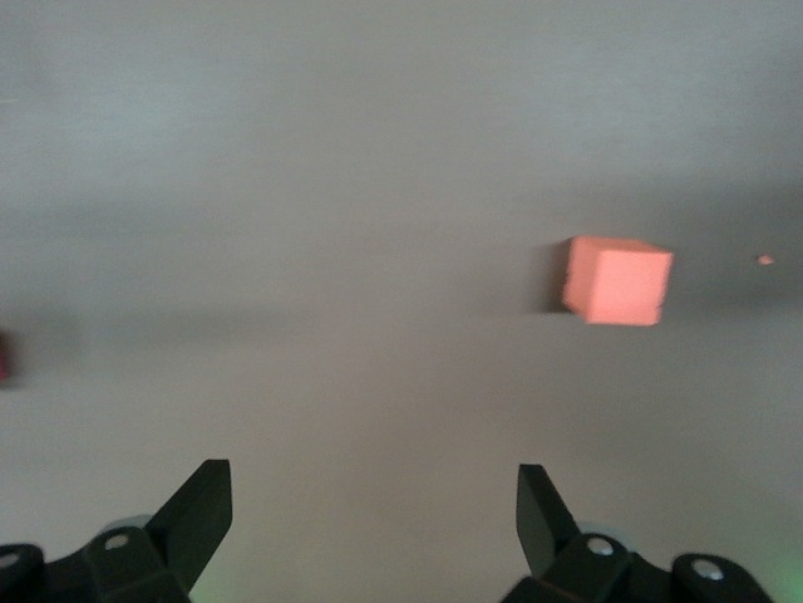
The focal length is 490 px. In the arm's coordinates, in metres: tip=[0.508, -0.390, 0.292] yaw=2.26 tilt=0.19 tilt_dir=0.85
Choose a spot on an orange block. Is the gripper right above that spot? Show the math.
Orange block: pixel (617, 279)
Spot straight below the gripper: (383, 286)
Offset right in the image ~ 0.191 m
Offset up in the image ~ 0.015 m
Image right, in the arm's axes = (cos(yaw), sin(yaw)) = (cos(2.26), sin(2.26)) = (-0.636, 0.772)
Image up, in the arm's axes = (-sin(yaw), cos(yaw)) = (-0.772, -0.636)
Move = offset right * image right + offset up * image up = 0.191 * (-0.636, 0.772) + 0.015 * (-0.772, -0.636) = (-0.133, 0.138) m
Goal = tip + move = (0.508, -0.390) + (-0.133, 0.138) = (0.375, -0.252) m
Distance to move = sqrt((-0.133)**2 + 0.138**2) = 0.192 m
Lined up (within 0.02 m)? 0.192 >= 0.02, so no
